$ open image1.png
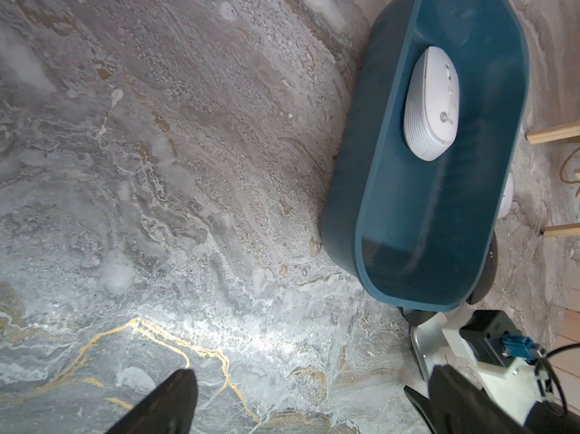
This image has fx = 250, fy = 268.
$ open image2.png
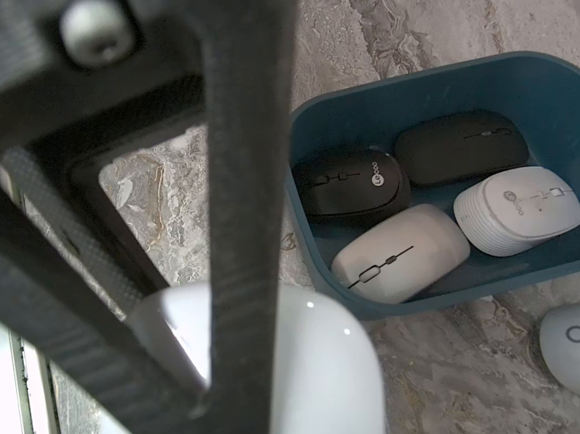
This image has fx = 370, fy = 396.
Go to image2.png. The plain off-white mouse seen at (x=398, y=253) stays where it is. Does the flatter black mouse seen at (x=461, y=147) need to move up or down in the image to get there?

Down

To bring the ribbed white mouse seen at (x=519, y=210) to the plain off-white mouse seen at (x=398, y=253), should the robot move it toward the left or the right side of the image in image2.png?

Left

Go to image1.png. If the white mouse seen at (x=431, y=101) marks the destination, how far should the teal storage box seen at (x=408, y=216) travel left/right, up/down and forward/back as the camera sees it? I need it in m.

0.003 metres to the right, 0.091 metres up, 0.044 metres back

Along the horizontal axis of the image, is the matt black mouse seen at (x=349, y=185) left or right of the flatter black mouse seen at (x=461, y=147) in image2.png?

Left

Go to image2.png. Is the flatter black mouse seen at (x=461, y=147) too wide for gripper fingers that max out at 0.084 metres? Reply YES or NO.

NO

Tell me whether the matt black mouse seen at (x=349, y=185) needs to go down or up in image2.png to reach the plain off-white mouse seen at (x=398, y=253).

Down

